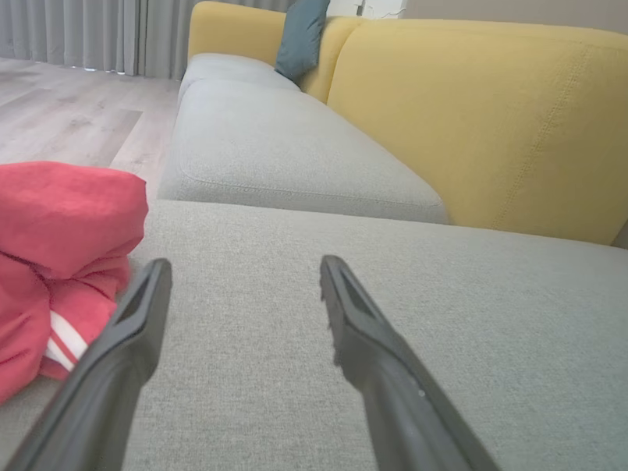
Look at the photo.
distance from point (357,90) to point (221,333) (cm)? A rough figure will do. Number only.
127
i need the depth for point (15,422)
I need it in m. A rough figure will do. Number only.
0.18
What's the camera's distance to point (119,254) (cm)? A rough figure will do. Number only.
27
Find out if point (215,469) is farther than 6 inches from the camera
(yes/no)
Yes
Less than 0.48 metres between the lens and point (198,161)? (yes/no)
No
